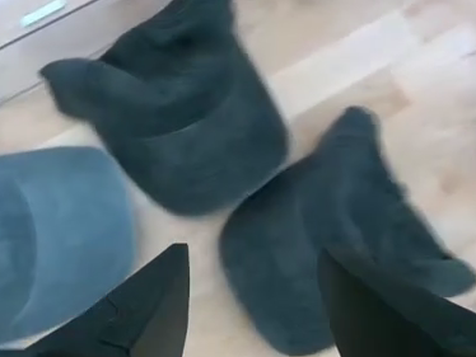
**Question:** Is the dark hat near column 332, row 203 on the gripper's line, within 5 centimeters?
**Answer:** no

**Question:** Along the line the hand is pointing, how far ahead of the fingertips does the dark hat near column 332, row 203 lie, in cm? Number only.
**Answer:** 21.3

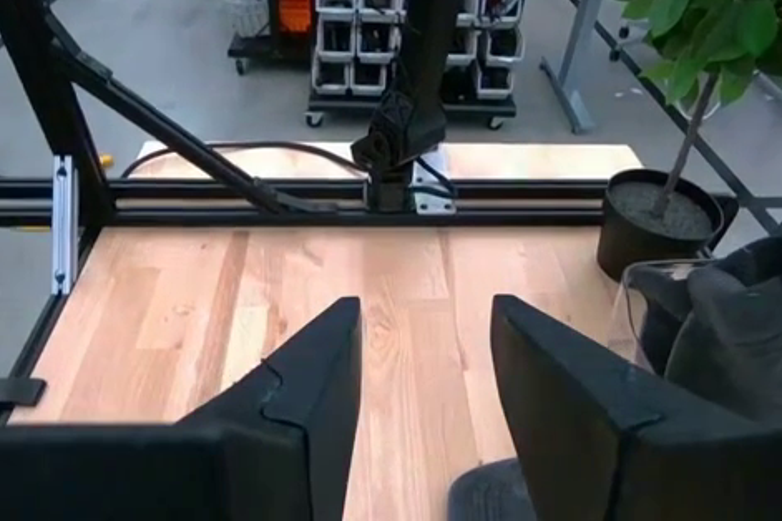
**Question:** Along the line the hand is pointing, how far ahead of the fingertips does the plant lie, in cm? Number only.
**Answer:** 30.3

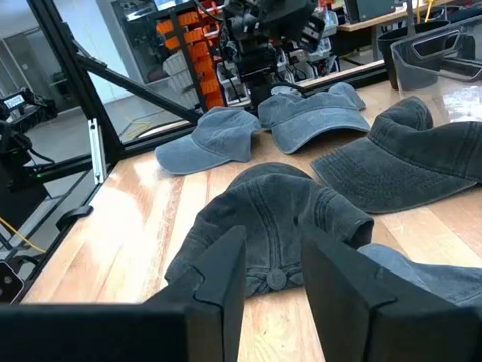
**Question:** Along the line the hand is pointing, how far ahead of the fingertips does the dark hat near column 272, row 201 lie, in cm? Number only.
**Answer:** 20.5

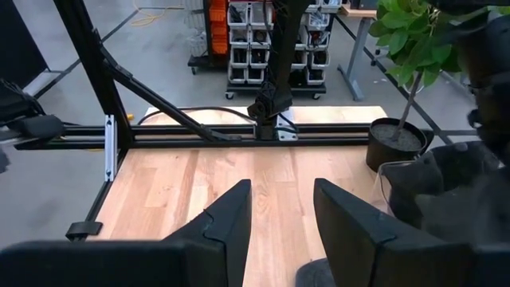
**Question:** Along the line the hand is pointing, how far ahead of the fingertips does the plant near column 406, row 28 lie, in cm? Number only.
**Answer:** 31.9

